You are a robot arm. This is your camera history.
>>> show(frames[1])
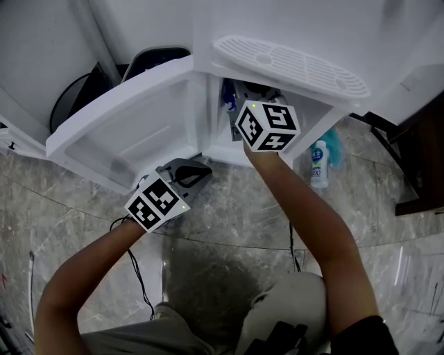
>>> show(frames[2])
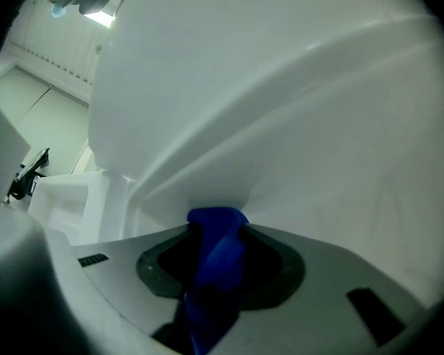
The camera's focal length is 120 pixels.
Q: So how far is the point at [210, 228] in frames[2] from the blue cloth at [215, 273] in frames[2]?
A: About 35 millimeters
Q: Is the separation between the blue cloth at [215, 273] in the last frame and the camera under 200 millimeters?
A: Yes
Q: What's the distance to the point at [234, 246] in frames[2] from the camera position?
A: About 82 millimeters
